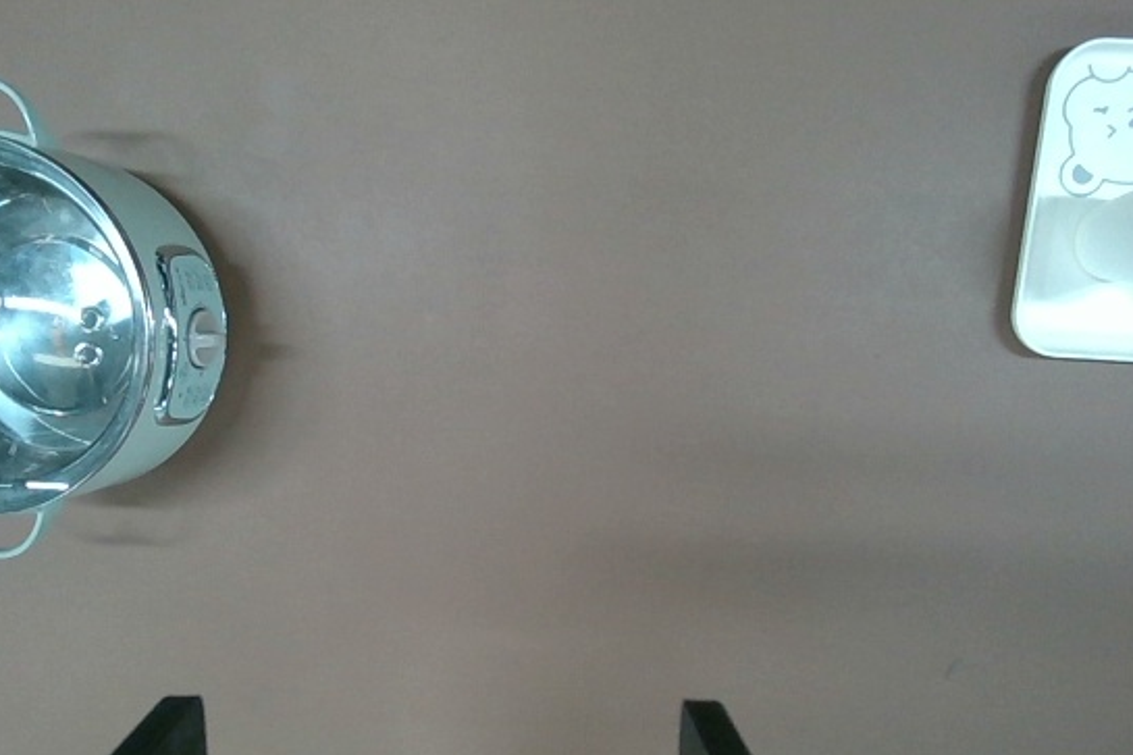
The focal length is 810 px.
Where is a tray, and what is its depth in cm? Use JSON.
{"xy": [1069, 317], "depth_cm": 58.5}
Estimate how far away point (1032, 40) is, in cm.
56.8
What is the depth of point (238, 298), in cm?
62.8
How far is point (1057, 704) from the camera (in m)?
0.63
